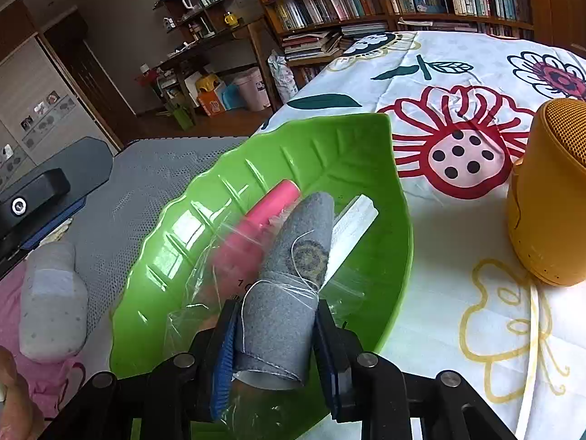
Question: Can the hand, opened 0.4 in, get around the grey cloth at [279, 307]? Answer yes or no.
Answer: no

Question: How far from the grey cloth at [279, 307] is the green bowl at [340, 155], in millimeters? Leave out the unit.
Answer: 139

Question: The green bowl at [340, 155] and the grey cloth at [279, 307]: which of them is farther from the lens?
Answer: green bowl

